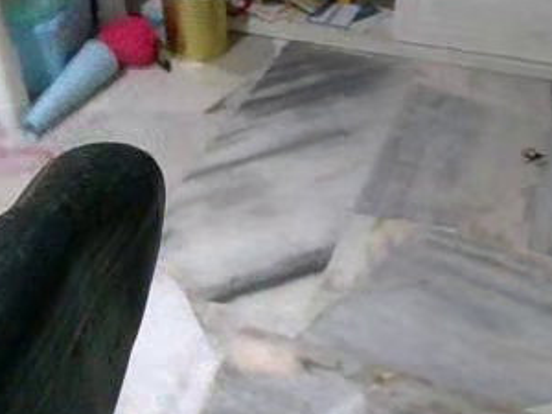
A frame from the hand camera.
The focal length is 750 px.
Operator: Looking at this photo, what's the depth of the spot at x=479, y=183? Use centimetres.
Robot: 129.0
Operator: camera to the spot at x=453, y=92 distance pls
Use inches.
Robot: 59.4
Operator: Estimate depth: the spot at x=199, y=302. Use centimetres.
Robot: 110.1
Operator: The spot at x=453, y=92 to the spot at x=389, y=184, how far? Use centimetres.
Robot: 33.8
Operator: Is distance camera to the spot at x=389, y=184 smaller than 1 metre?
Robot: Nope.
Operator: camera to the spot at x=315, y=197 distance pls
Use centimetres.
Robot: 126.9
